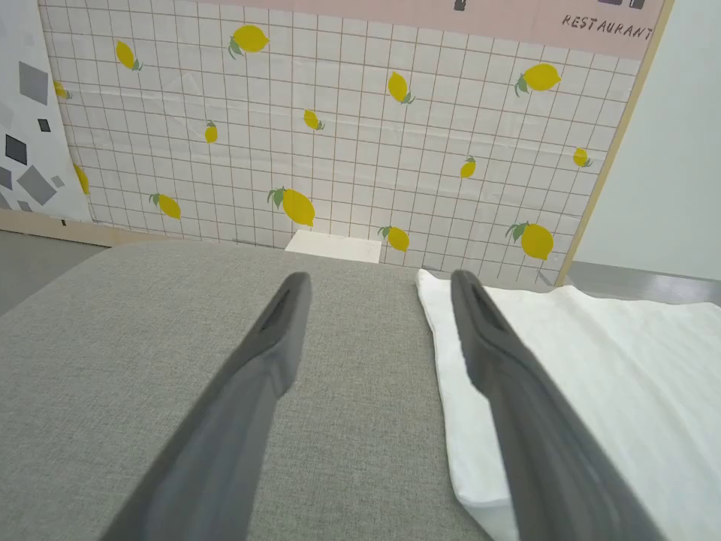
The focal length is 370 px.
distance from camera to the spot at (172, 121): 84 centimeters
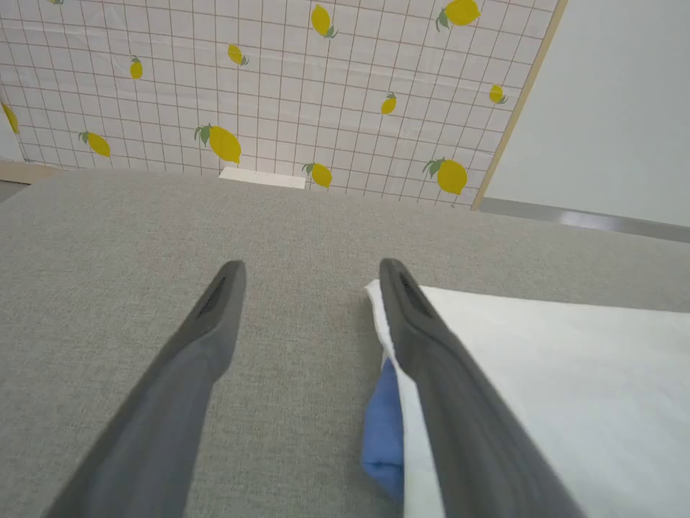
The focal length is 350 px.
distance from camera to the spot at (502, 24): 74 centimeters
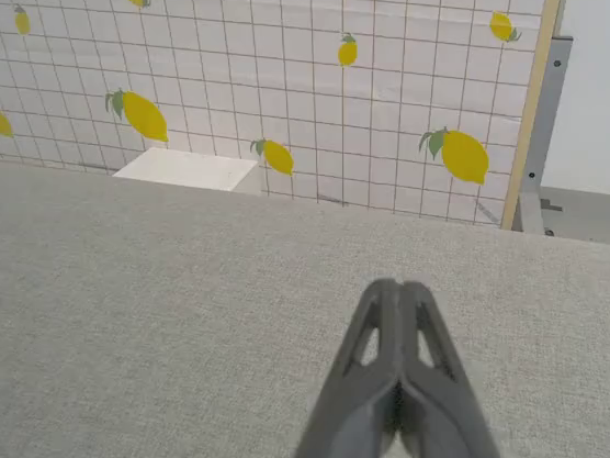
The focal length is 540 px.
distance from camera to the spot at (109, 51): 101 centimeters
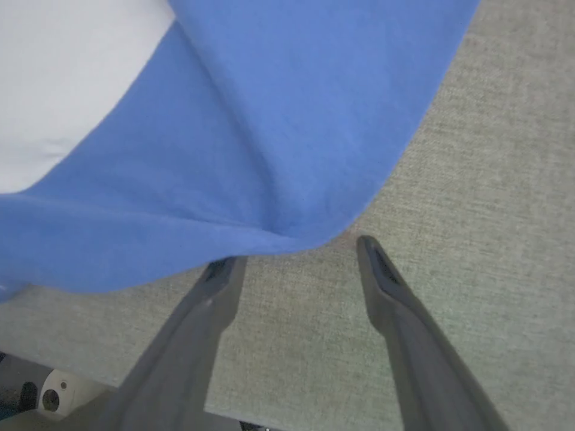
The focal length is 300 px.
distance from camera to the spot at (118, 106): 11 centimeters
